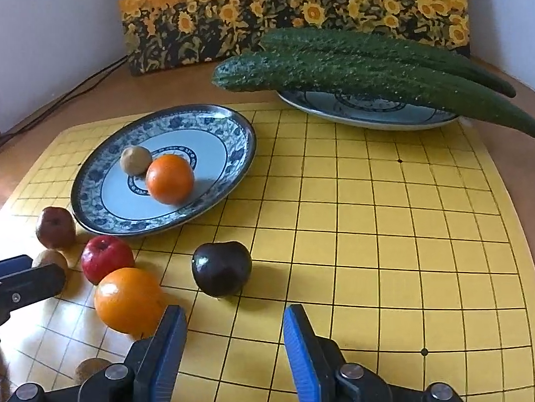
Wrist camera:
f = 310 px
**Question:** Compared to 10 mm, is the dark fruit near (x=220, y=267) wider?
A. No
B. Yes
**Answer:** B

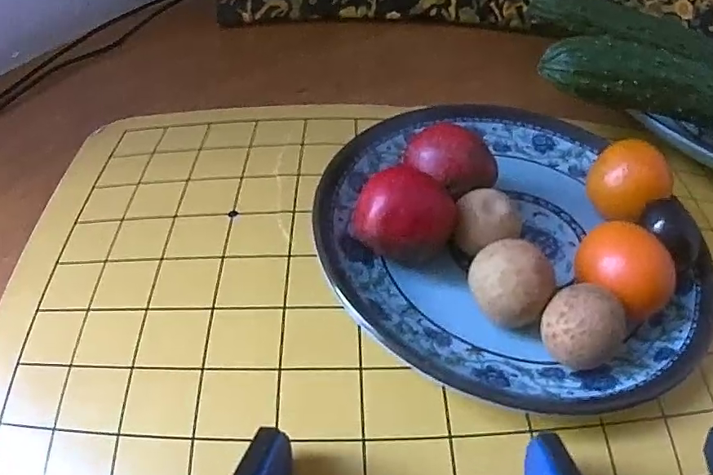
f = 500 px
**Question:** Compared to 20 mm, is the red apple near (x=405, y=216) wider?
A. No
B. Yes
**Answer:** B

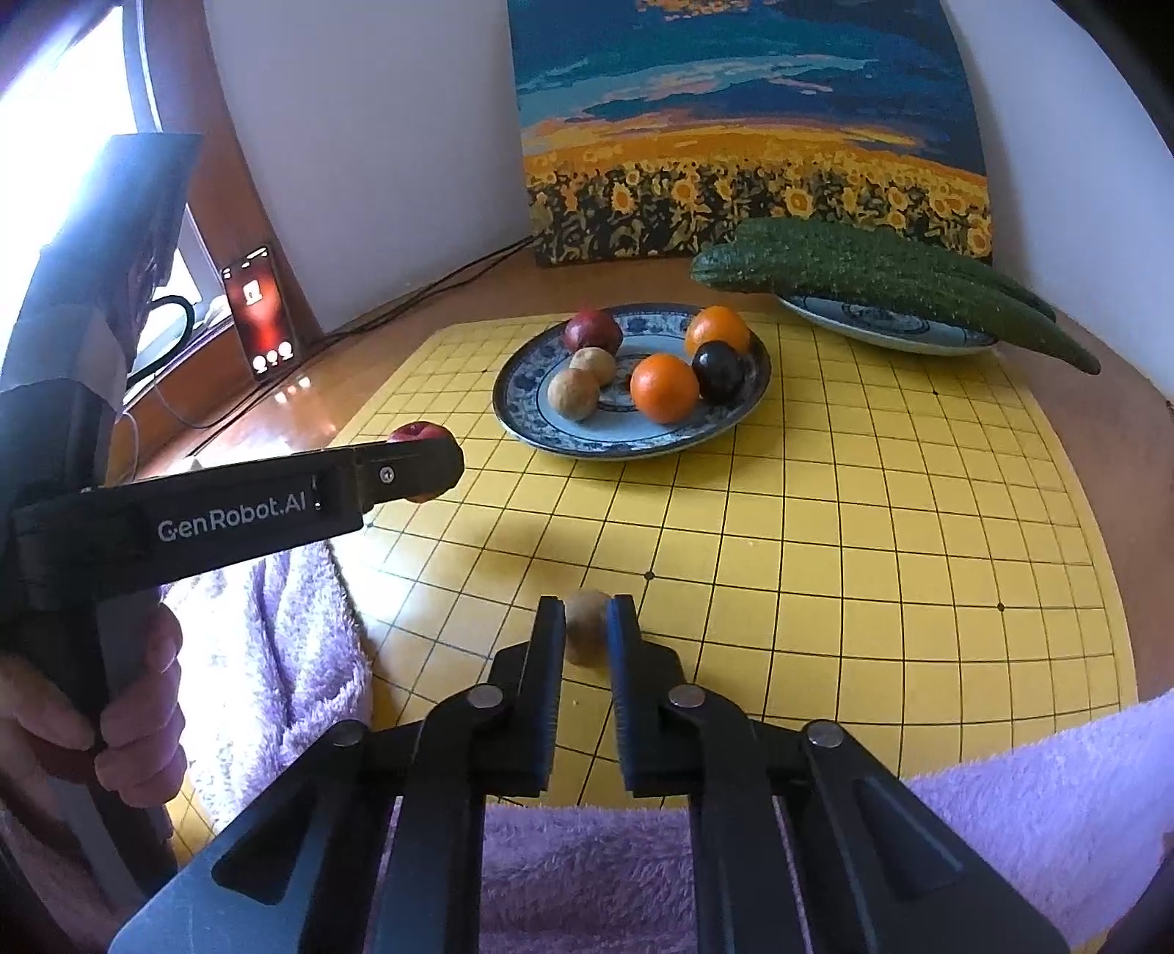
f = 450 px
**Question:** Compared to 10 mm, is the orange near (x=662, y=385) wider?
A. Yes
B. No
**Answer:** A

